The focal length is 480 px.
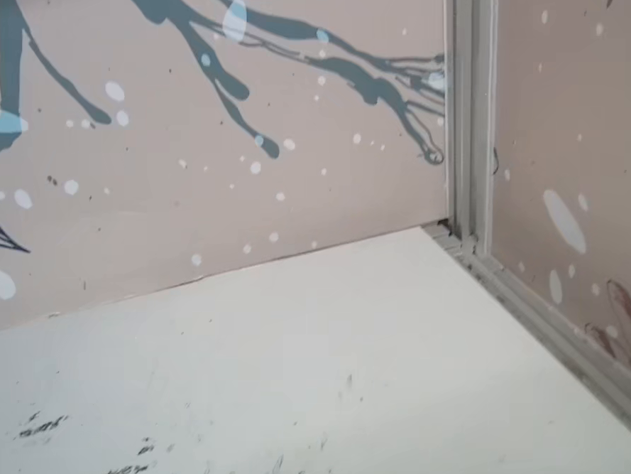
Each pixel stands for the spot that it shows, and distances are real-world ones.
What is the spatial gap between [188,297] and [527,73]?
13.72 inches

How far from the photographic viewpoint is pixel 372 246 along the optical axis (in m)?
0.483

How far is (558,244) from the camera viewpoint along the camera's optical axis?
1.300 feet

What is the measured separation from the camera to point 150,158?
0.476 meters

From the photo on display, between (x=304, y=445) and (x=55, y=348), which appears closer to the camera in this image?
(x=304, y=445)

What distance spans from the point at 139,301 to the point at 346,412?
24.4cm

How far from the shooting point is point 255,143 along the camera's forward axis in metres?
0.487

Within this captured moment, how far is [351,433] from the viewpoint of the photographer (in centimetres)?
28.0

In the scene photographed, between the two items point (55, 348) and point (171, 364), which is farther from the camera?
point (55, 348)

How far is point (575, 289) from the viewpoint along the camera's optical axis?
15.07 inches

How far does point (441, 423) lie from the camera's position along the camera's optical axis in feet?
0.891

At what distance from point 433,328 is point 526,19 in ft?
0.821

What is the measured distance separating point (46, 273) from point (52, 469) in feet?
0.751

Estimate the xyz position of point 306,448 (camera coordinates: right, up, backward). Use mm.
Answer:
(-4, -118, -276)

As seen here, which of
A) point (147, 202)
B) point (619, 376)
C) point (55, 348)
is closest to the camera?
point (619, 376)

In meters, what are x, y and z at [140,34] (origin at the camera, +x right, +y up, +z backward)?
(-0.137, 0.151, -0.443)

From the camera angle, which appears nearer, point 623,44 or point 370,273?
point 623,44

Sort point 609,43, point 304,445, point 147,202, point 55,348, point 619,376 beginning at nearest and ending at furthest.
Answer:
1. point 304,445
2. point 609,43
3. point 619,376
4. point 55,348
5. point 147,202

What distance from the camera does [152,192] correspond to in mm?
486

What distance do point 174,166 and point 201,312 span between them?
0.136 m

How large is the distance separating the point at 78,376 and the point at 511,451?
0.311 m

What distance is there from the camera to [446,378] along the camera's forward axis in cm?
30.4

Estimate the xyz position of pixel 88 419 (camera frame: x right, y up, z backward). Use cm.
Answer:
(-14.7, -11.5, -33.3)
